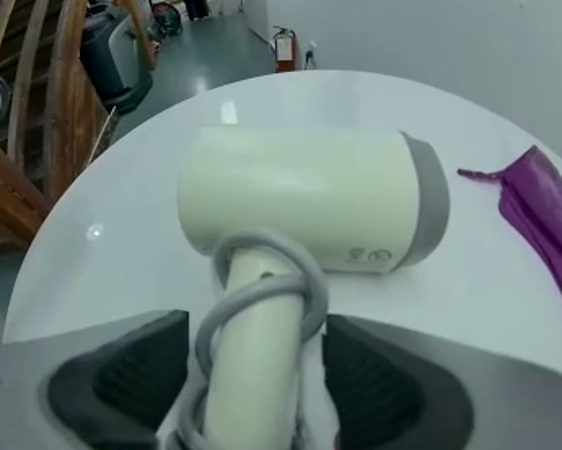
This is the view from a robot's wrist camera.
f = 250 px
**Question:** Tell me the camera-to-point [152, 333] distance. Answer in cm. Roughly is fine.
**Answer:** Roughly 7 cm from the viewpoint.

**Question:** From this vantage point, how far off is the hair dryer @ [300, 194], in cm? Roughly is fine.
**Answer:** I'd estimate 9 cm.

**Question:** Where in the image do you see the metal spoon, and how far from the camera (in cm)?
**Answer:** I don't see a metal spoon.

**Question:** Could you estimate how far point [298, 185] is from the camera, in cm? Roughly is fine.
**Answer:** The depth is 9 cm.

